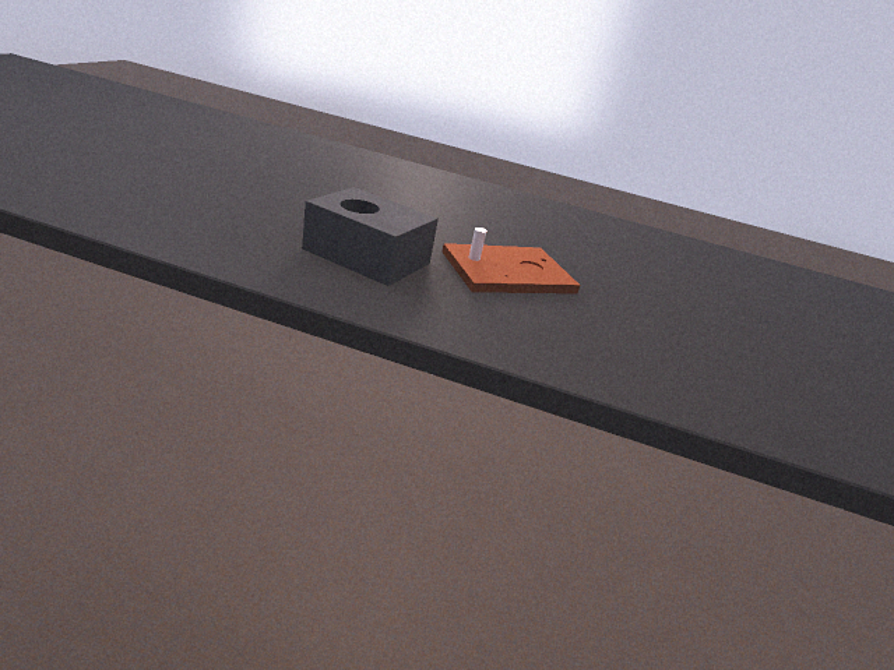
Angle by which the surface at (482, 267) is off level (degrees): 1°
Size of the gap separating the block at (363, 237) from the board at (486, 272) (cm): 2.9 centimetres
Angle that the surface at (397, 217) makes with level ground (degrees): 0°
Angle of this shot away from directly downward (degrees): 60°
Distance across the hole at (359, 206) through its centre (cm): 4.6 centimetres
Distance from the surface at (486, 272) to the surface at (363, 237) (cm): 15.5 centimetres
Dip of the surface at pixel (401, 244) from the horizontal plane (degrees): 89°
